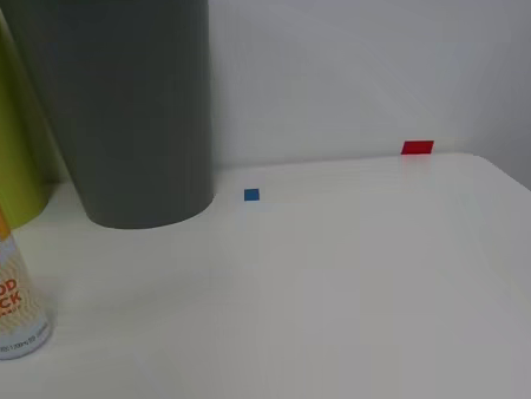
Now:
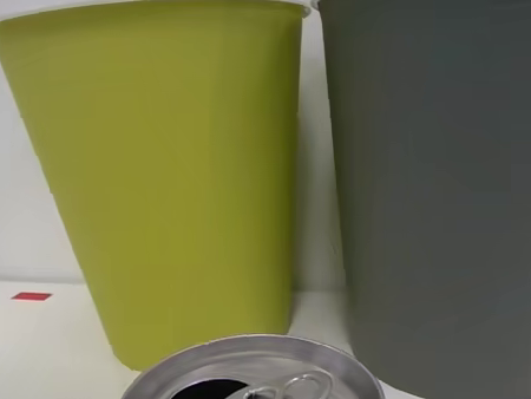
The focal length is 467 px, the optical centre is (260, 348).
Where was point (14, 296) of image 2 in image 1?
out of view
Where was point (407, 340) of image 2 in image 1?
[101, 195]
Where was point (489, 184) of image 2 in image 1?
[104, 96]
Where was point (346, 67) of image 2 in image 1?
[11, 26]
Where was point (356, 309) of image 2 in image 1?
[74, 183]
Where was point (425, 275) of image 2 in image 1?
[94, 152]
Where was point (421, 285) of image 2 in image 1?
[94, 158]
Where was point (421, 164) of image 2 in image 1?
[67, 86]
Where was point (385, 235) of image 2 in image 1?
[66, 130]
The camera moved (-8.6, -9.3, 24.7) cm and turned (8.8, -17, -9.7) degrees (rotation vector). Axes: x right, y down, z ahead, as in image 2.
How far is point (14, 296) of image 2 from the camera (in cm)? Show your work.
Match in image 1: out of view, so can't triangulate
Depth ~ 52.6 cm
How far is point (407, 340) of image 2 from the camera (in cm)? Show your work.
Match in image 1: (101, 195)
Lens distortion: small
Without the rotation = (101, 195) rotated by (-8.8, 17, 9.7) degrees = (268, 265)
Shift in x = 268 - 407 = -139 px
Pixels from centre = 268 - 260 = 8 px
Depth = (focal length * move right - pixels from centre * move ahead) / shift = (467 * (-8.6) - 8 * 24.7) / (-139) = (-4016.2 - 197.6) / (-139) = -4213.8 / (-139) = 30.3 cm
